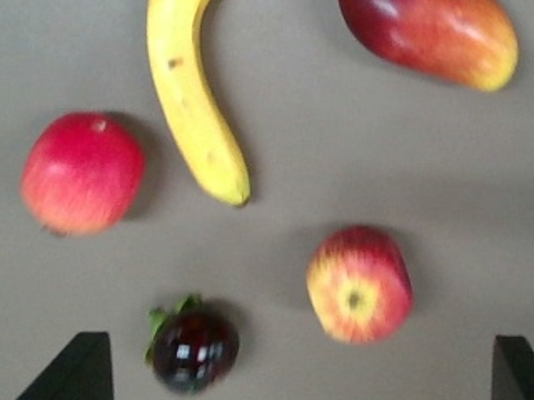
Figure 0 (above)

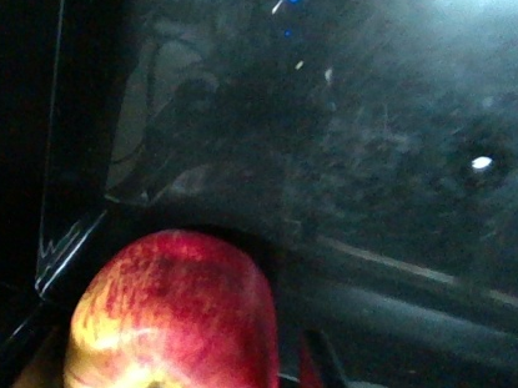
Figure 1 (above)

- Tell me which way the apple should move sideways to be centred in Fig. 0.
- Left
